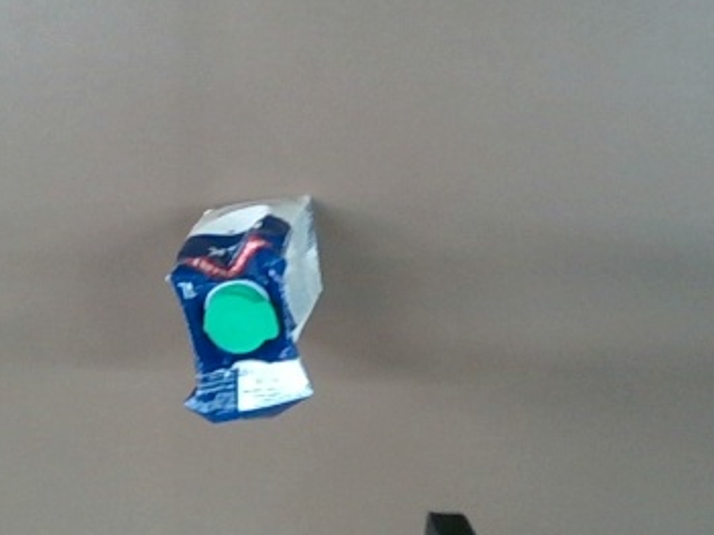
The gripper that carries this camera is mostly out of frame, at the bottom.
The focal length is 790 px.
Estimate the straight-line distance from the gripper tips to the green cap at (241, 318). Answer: 0.224 meters in a straight line.
